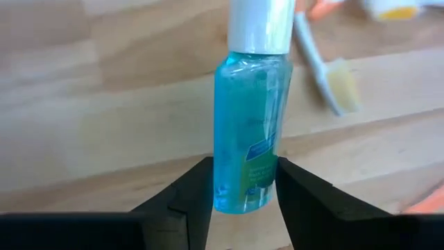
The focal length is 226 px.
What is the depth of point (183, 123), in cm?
12.8
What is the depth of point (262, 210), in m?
0.158
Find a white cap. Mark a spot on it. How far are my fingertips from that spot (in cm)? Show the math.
Where the fingertips would meet: pixel (244, 166), depth ~ 11.0 cm
White cap: pixel (261, 26), depth ~ 7.6 cm
Forward = object depth - fingertip depth = 7.6 - 11.0 = -3.4 cm
Right of the fingertips ~ 0.3 cm
Down from the fingertips ~ -5.3 cm
Straight-line distance = sqrt(forward**2 + right**2 + down**2) = sqrt((-3.4)**2 + 0.3**2 + (-5.3)**2) = 6.3 cm
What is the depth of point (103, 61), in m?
0.110
